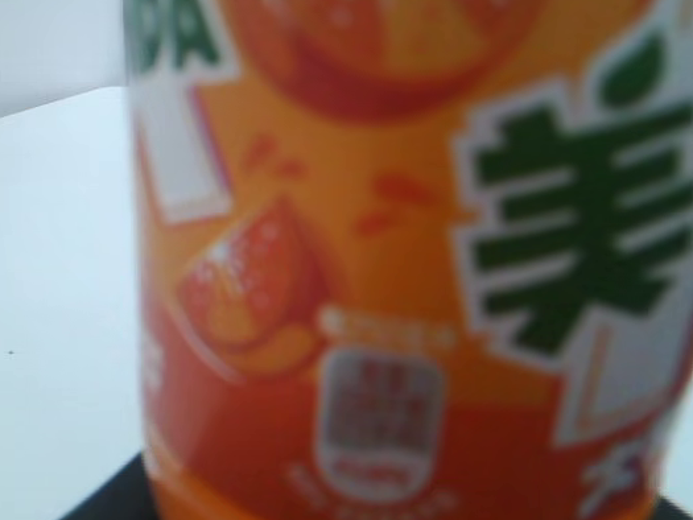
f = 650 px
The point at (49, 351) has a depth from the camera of 284 mm.
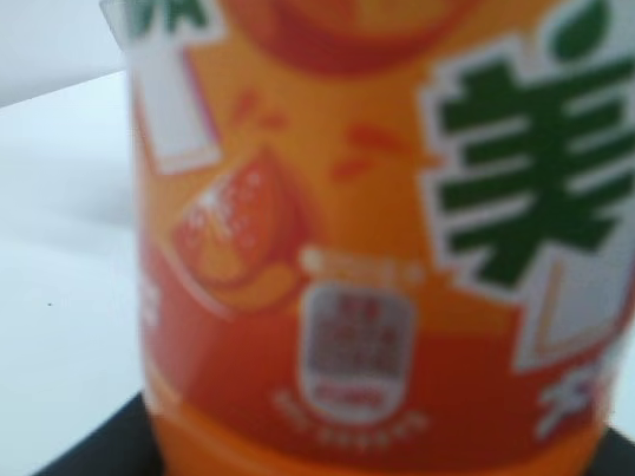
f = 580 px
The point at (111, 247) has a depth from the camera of 331 mm.
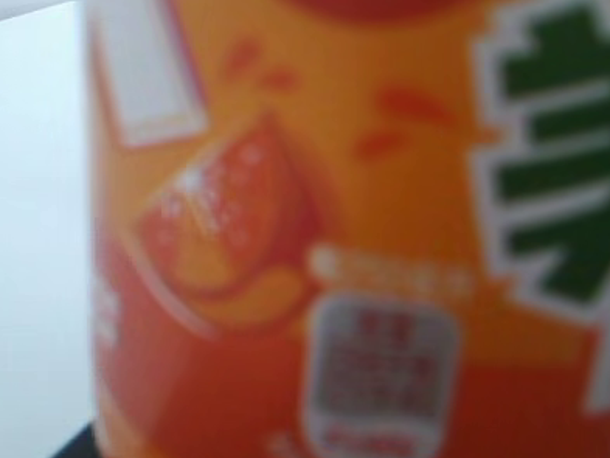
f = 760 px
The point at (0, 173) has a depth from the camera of 366 mm.
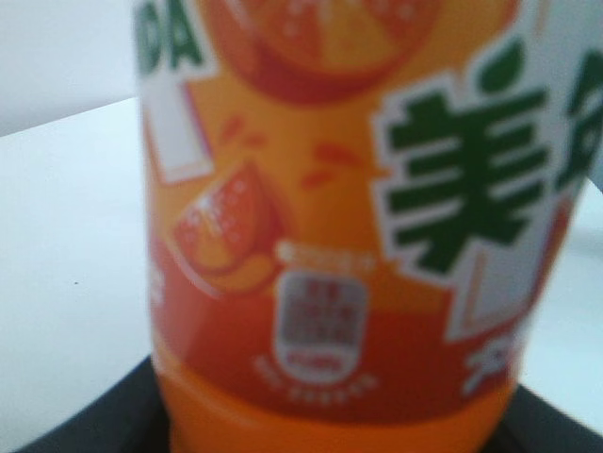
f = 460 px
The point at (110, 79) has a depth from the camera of 569 mm.
